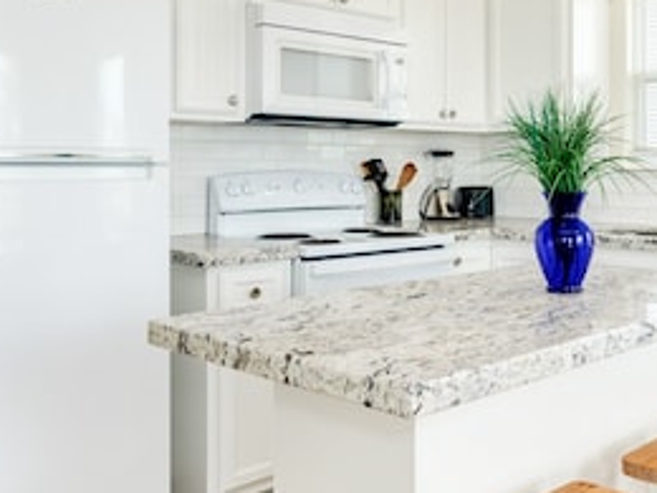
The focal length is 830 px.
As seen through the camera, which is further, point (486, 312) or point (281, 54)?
point (281, 54)

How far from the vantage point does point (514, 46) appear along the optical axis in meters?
3.88

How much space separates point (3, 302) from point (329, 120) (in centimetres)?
154

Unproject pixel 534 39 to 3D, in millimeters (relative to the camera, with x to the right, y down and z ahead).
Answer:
(979, -988, 3787)

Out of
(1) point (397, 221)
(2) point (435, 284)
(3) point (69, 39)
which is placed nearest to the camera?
(2) point (435, 284)

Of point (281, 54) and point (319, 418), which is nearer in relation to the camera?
point (319, 418)

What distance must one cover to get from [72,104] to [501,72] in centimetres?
223

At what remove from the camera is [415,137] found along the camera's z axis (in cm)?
414

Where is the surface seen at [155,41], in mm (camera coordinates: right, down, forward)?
(-493, -606, 2527)

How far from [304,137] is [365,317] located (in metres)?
2.28

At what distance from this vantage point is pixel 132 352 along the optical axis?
2562 millimetres

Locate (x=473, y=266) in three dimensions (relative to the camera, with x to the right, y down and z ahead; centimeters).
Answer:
(64, 9, 361)

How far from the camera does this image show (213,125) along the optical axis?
347 cm

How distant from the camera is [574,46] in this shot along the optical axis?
3641mm

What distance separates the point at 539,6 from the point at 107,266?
2362 millimetres

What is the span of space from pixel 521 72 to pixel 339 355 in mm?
2940

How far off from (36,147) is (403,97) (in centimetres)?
169

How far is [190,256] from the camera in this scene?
2859 millimetres

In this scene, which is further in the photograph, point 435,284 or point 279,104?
point 279,104

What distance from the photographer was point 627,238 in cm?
305

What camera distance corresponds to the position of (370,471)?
53.3 inches

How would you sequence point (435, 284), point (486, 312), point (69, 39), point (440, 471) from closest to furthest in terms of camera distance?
1. point (440, 471)
2. point (486, 312)
3. point (435, 284)
4. point (69, 39)

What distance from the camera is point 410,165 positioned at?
3951mm
